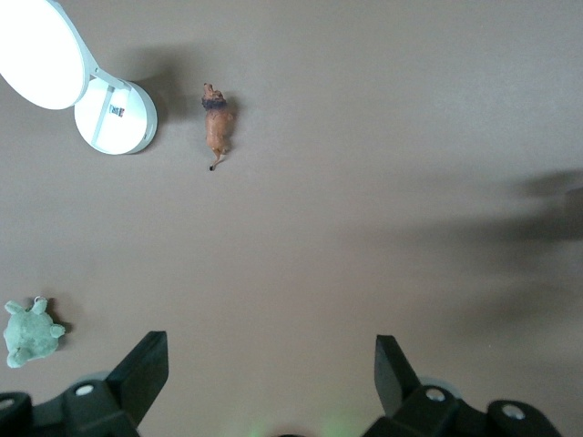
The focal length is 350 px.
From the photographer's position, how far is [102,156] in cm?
59.3

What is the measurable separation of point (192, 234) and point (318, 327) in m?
0.278

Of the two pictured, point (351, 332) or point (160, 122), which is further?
point (351, 332)

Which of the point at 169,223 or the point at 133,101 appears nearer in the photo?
the point at 133,101

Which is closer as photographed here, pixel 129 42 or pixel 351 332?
pixel 129 42

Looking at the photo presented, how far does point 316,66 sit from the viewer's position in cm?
54.0

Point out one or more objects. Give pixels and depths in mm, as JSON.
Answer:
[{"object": "green plush turtle", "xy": [27, 332], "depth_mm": 632}]

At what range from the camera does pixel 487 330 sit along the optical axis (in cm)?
61.6

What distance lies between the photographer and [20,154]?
60.2cm

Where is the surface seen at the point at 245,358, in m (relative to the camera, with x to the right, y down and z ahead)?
(-0.091, 0.255, 0.659)

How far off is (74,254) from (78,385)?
627 millimetres

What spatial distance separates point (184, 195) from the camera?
0.599 meters

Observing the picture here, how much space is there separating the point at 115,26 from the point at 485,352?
827 millimetres

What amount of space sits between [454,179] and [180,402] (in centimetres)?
65.3

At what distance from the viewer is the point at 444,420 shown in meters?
0.094

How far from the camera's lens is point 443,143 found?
0.553 m

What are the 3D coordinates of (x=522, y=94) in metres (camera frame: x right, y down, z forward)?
(0.345, -0.194, 0.529)

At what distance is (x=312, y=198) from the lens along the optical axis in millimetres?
585
